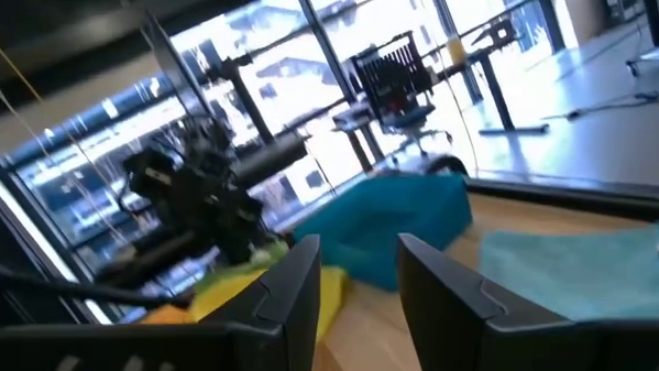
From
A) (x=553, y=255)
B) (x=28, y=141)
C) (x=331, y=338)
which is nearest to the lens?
(x=553, y=255)

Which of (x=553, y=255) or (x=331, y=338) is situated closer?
(x=553, y=255)

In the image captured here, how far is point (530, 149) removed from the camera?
2.665m

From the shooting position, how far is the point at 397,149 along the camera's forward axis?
343.2 centimetres

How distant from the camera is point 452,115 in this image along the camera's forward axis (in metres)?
3.668

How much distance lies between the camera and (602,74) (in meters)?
3.334

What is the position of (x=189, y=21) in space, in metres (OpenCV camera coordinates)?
(-1.105, -1.295, 2.803)

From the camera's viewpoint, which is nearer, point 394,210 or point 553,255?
point 553,255

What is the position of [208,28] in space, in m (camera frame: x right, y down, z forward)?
(-0.973, -1.264, 2.854)

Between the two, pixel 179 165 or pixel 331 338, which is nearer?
pixel 331 338

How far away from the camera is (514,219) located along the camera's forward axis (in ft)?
1.509

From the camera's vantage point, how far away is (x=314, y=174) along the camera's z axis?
2989 mm

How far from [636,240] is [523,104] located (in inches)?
147.16

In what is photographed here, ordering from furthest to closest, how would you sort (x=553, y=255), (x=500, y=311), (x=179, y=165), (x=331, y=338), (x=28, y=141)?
(x=28, y=141) > (x=179, y=165) > (x=331, y=338) > (x=553, y=255) > (x=500, y=311)

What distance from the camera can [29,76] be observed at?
103.43 inches

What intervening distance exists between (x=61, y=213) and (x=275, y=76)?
2.027 meters

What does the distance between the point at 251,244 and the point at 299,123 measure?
7.873 ft

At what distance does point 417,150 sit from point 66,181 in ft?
10.033

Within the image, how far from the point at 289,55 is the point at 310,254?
313.3 cm

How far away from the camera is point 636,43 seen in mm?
3500

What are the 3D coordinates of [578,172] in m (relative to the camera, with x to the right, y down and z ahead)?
(1.435, -0.076, 2.058)

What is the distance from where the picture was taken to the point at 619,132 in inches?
88.65
